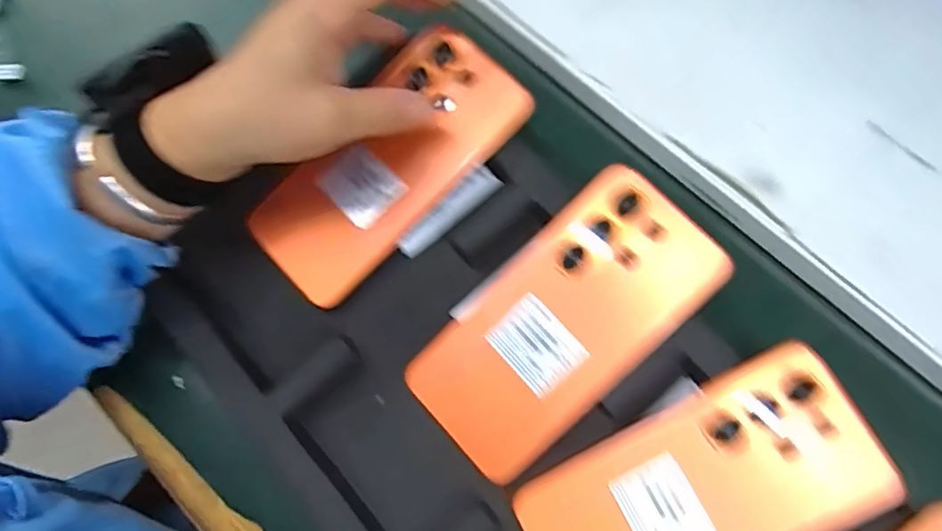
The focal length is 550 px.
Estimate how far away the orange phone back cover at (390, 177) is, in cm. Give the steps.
Opposite edges: (280, 269), (491, 57)
Real size ≈ 17.2 cm
Apparent size = √((491 - 280)² + (269 - 57)²) = 299 px
Depth = focal length · real size / apparent size = 550 · 17.2 / 299 = 31.6 cm
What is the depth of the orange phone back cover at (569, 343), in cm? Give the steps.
Opposite edges: (446, 431), (679, 209)
Real size ≈ 17.1 cm
Apparent size = √((679 - 446)² + (431 - 209)²) = 322 px
Depth = focal length · real size / apparent size = 550 · 17.1 / 322 = 29.2 cm
